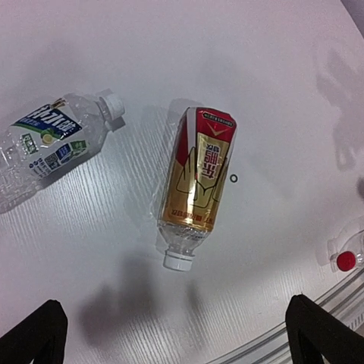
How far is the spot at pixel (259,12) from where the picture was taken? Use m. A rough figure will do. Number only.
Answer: 0.42
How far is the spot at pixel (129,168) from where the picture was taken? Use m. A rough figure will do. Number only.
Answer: 0.31
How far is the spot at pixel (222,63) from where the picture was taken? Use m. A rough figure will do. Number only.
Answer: 0.37
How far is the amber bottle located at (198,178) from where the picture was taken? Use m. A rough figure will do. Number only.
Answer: 0.27
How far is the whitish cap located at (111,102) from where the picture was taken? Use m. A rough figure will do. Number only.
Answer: 0.27
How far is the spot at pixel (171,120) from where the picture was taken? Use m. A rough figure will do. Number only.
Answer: 0.34
